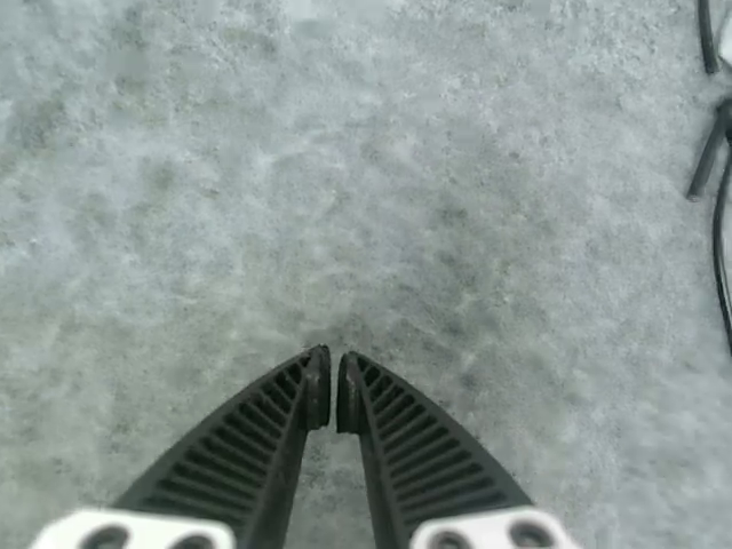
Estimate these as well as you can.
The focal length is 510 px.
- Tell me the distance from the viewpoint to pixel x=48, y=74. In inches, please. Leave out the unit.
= 5.3
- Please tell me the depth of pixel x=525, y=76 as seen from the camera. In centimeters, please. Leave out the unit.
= 18.9
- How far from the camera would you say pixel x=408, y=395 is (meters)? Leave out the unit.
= 0.112
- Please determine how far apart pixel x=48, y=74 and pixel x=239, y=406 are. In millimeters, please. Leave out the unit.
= 103
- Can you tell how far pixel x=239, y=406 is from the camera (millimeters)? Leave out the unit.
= 103
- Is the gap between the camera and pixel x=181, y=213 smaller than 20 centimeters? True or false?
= true
